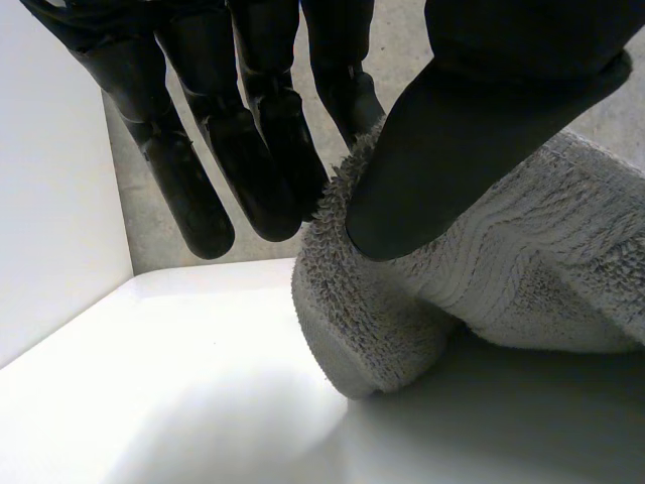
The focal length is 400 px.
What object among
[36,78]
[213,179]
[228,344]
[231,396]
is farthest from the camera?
[213,179]

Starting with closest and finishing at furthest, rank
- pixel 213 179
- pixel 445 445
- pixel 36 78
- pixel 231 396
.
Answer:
pixel 445 445, pixel 231 396, pixel 36 78, pixel 213 179

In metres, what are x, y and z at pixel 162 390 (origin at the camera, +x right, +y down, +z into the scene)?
(-0.112, 0.102, 0.275)

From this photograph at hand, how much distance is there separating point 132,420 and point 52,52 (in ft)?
1.553

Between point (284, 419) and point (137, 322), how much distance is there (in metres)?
0.257

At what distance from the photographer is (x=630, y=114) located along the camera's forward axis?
0.647 meters

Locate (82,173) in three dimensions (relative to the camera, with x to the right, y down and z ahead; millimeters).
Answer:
(-319, -94, 519)

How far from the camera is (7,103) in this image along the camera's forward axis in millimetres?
397

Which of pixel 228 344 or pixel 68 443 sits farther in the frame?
pixel 228 344

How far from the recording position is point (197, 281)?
557mm

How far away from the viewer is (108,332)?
0.397 meters

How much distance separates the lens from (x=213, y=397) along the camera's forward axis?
260 millimetres

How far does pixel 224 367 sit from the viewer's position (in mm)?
298

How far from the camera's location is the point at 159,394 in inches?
10.62

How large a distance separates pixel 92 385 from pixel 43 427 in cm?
4.6

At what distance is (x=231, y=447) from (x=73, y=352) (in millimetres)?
234

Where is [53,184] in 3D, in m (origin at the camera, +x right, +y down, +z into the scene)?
(-0.314, -0.071, 0.456)

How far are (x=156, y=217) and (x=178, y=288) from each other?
169mm

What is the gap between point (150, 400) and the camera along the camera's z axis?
0.866ft

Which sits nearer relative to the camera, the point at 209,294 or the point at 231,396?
the point at 231,396

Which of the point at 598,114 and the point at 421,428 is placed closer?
the point at 421,428

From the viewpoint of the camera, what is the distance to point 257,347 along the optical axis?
32.8cm

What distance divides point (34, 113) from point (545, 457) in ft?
1.811
